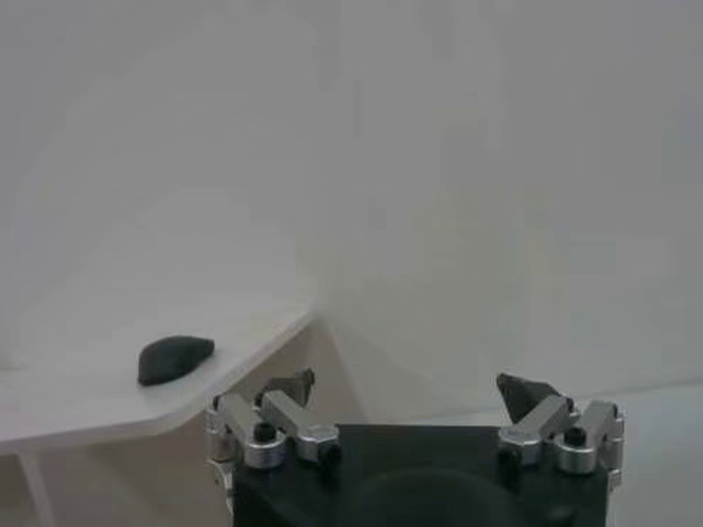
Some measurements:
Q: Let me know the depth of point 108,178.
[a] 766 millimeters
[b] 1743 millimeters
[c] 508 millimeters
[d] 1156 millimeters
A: a
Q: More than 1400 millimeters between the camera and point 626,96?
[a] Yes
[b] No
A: b
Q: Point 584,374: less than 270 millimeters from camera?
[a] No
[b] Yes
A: a
